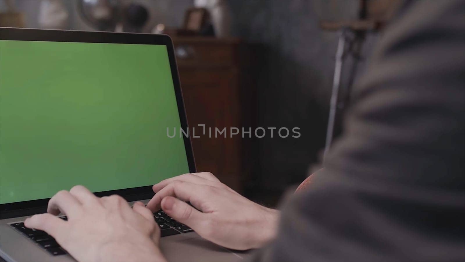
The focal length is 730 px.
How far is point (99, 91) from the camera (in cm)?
123.2
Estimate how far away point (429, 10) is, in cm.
79.8
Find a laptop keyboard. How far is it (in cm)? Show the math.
Location: (57, 250)
Edges: (11, 226), (189, 227)
Span in the image = √((189 − 11)² + (227 − 226)²) = 178 px
Real span ≈ 27.1 cm
Distance = focal length × real span / span in the image = 730 × 27.1 / 178 = 111.1 cm
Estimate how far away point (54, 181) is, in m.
1.18
